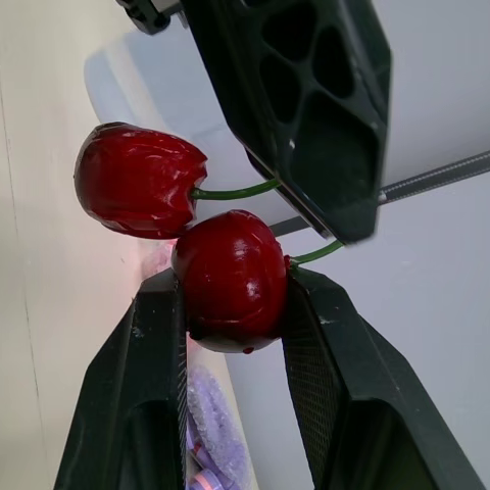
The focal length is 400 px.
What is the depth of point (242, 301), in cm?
7.9
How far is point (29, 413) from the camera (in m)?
0.27
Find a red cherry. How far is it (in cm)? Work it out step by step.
Position in the image: (229, 265)
Edge pixels: (217, 216), (251, 350)
Apparent size = √((251 - 217)² + (350 - 216)²) = 138 px
Real size ≈ 2.9 cm
Depth = focal length × real size / apparent size = 400 × 2.9 / 138 = 8.4 cm
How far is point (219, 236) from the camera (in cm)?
8.2
